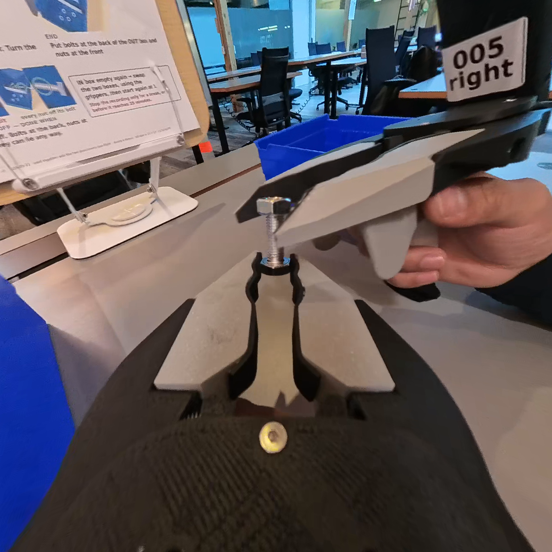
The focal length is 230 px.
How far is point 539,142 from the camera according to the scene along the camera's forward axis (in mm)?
2449

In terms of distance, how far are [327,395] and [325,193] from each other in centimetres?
6.9

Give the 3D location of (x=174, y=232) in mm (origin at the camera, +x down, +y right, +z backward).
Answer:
(-73, -170, -389)

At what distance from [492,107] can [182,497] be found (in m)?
0.191

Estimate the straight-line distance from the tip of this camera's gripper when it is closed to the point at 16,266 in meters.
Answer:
0.455

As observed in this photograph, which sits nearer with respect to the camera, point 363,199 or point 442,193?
point 363,199

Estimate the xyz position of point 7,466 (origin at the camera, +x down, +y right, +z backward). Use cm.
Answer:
(8.3, -11.8, -10.1)

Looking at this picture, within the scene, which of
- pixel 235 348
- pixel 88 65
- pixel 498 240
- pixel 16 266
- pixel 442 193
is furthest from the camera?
pixel 16 266

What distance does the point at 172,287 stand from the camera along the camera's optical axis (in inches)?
11.59

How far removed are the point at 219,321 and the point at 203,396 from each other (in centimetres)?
2.6

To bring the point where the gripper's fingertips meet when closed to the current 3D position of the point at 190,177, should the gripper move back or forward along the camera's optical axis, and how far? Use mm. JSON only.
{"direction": "forward", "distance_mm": 424}

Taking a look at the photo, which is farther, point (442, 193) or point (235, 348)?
point (442, 193)

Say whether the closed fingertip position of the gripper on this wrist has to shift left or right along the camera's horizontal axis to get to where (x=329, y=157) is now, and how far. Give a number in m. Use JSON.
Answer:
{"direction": "right", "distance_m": 0.032}

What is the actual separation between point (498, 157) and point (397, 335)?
0.264 ft

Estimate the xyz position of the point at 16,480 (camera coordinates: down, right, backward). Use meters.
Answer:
(0.089, -0.113, -0.101)

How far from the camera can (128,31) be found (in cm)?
28.7

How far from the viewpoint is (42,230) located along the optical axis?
0.438 meters

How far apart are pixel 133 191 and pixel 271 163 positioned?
14.35 inches

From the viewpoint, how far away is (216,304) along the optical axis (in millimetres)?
92

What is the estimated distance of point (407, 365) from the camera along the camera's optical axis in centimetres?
6.9

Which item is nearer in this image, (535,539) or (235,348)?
(235,348)

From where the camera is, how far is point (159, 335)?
0.078 metres

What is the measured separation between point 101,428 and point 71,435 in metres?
0.183

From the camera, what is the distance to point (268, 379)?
0.656ft

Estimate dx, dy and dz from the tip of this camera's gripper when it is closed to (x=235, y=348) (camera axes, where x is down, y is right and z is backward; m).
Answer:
(0.038, -0.013, 0.079)

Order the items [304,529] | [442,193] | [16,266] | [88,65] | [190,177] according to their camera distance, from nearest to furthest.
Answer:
[304,529] → [442,193] → [88,65] → [16,266] → [190,177]

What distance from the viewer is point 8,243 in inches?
16.30
